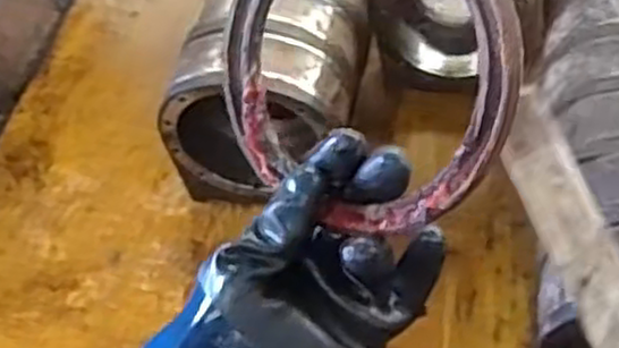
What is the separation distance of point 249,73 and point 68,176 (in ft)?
2.616

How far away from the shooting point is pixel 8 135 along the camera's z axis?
1215mm

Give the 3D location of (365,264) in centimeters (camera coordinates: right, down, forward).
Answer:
(2.6, 4.2, 37.9)

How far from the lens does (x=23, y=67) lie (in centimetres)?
127.7

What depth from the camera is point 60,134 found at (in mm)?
1211

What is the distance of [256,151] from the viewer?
1.388 feet

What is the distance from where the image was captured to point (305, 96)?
94.7 centimetres

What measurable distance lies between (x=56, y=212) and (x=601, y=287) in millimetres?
878

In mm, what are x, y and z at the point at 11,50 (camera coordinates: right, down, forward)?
(-448, -187, 1287)

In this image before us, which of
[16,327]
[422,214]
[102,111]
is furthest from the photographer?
[102,111]

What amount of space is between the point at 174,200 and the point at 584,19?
58.6cm

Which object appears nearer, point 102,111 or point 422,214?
point 422,214

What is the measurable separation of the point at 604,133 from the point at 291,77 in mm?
356

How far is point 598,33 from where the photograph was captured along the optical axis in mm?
973

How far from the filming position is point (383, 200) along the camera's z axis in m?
0.393

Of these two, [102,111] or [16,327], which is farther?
[102,111]

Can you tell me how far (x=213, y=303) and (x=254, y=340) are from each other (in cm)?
2.6

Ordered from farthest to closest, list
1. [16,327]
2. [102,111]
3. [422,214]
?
[102,111]
[16,327]
[422,214]

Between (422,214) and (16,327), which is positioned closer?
(422,214)

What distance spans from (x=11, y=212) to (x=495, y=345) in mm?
652

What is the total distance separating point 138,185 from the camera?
1.151 metres

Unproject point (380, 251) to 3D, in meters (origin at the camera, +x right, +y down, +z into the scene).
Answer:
(0.033, 0.036, 0.381)

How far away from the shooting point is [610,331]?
0.383 metres
